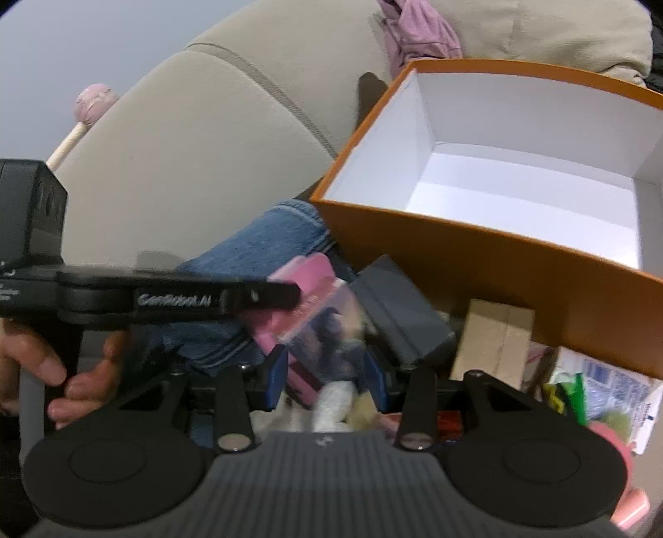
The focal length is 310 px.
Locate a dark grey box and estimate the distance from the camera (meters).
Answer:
(397, 306), 0.181 meters

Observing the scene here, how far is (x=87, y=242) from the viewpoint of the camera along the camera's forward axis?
10.65 inches

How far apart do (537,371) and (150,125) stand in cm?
45.7

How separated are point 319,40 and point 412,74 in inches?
8.50

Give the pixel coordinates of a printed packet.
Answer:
(613, 385)

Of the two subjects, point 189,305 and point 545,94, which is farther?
point 545,94

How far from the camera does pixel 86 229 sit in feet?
0.89

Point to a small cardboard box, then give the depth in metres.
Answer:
[492,339], 0.160 metres

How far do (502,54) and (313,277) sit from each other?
455mm

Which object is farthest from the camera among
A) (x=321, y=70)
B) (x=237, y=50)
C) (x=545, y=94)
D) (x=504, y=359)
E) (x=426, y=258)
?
(x=321, y=70)

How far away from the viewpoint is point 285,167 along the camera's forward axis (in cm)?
36.9

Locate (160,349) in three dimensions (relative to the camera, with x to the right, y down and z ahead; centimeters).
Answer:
(-12.0, 5.2, 19.7)

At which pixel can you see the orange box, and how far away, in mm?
[497, 257], 140 mm

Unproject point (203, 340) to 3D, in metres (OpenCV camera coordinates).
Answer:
(-0.088, 0.045, 0.207)

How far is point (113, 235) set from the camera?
28.2 cm

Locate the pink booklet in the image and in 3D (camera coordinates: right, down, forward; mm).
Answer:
[310, 269], at (-10, -6, 211)

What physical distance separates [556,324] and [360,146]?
0.621 ft

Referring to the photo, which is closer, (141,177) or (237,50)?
(141,177)

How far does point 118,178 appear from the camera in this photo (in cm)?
28.3

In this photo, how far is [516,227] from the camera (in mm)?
245

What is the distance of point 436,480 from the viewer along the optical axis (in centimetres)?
4.5

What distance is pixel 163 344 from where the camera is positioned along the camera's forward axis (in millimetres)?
198

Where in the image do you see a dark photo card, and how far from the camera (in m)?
(331,327), 0.186 m
